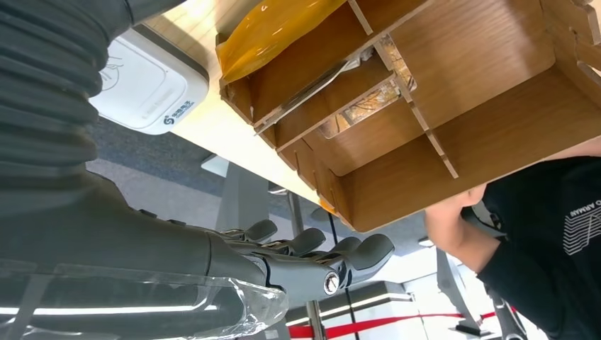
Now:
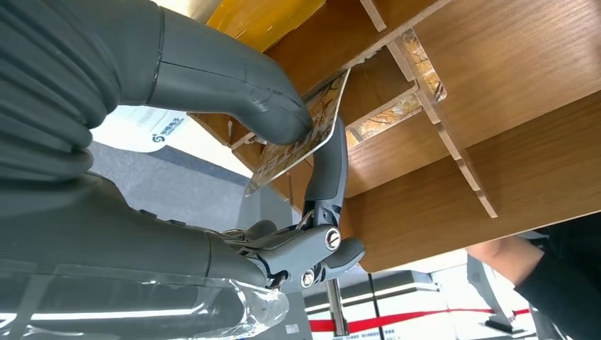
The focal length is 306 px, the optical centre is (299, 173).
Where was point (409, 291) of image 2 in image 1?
[383, 302]
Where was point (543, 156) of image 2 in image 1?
[488, 132]
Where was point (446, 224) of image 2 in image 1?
[417, 190]
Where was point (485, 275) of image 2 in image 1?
[454, 281]
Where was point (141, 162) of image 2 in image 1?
[114, 172]
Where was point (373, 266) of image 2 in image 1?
[359, 230]
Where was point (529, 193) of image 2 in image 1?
[479, 160]
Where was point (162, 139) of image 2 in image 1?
[172, 121]
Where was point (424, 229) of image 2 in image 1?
[400, 196]
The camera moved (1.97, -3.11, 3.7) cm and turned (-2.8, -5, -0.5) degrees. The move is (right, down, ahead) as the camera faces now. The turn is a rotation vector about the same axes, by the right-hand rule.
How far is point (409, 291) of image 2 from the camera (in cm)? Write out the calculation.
In image 1: (383, 302)
Lens distortion: small
Corrected for the turn = (383, 302) rotated by (2.8, 5, 0.5) degrees = (409, 289)
Parallax in y = 289 - 291 = -2 px, too small to triangulate
Estimated depth ~ 502.3 cm
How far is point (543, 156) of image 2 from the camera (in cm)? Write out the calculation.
In image 1: (488, 132)
Lens distortion: small
Corrected for the turn = (488, 132) rotated by (2.8, 5, 0.5) degrees = (529, 116)
Parallax in y = 116 - 156 = -40 px
Pixels from centre = 116 - 173 = -57 px
Depth = (focal length * move down - pixels from centre * move ahead) / parallax = (306 * (-3.11) - (-57) * 3.7) / (-40) = (-951.66 - (-210.9)) / (-40) = -740.76 / (-40) = 18.5 cm
